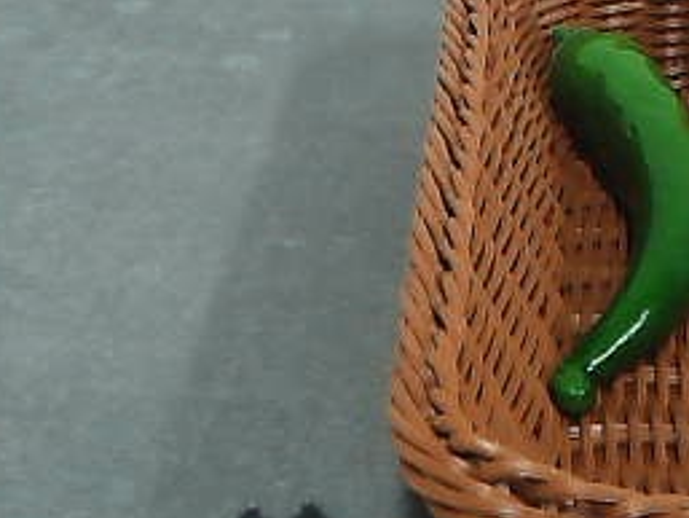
For pixel column 258, row 25 and pixel column 52, row 148, how much farther from the camera is the first? Report lengths in millimeters.
87mm.
Find a green chilli pepper. Give the pixel, then the depth in millimeters.
column 644, row 199, 332mm
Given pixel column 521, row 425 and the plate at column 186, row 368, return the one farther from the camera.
This image doesn't seem to have a plate in it.
Give me the depth of pixel column 320, row 417. Report lengths in millimeters.
311mm.
